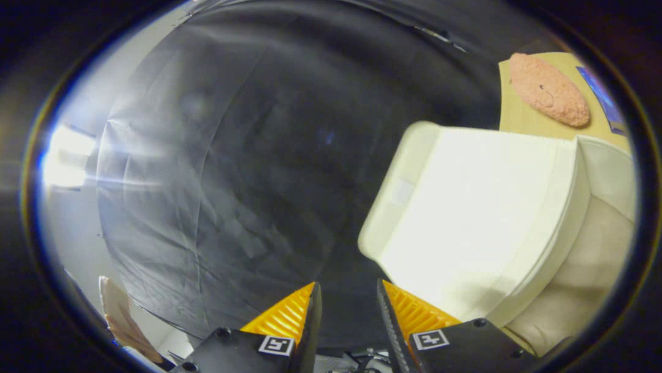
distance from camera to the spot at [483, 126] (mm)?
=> 440 millimetres
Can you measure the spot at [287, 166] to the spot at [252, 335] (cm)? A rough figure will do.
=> 45 centimetres
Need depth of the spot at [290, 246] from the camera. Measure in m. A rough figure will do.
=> 0.51 metres
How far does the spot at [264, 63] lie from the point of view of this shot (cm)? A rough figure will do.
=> 43 centimetres
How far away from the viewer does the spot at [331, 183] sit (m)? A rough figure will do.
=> 0.49 metres
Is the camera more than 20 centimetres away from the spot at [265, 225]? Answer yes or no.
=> yes
